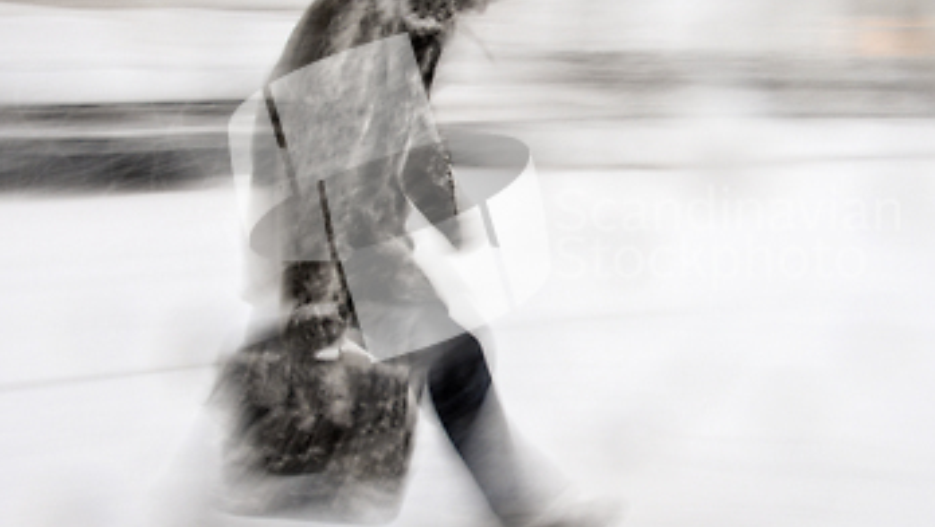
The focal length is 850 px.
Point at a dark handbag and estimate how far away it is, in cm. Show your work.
Pixel: (315, 434)
Edges: (221, 412), (409, 455)
Size in the image = sqrt((409 - 221)^2 + (455 - 412)^2) = 193 px
Physical size: about 46.8 cm
Distance = focal length * physical size / size in the image = 850 * 46.8 / 193 = 206.1 cm
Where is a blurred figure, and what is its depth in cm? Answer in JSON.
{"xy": [377, 213], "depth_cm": 192.7}
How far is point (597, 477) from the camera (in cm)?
222.3
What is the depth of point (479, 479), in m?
2.156
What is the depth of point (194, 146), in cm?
219.8
